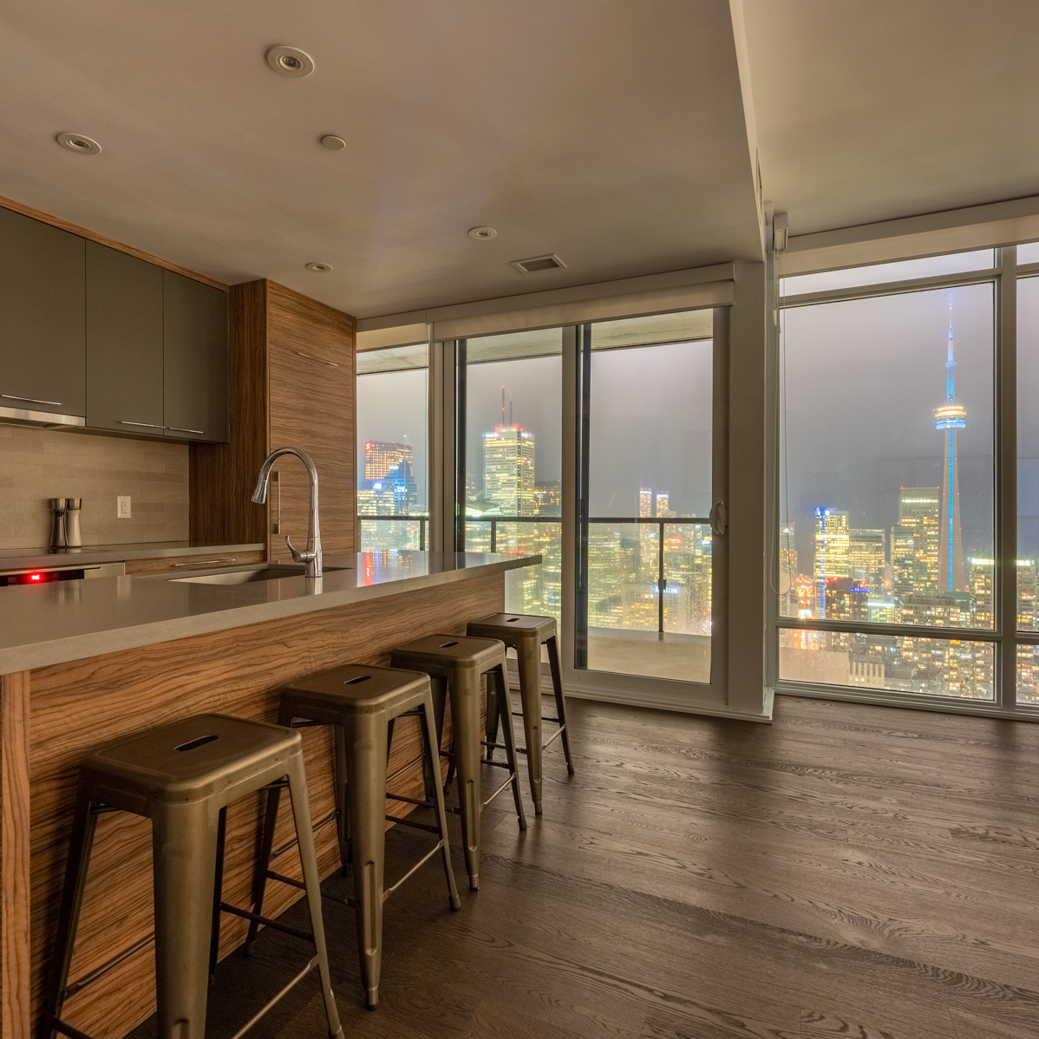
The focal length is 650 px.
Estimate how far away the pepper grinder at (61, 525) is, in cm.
335.7
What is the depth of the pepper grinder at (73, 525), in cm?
335.7
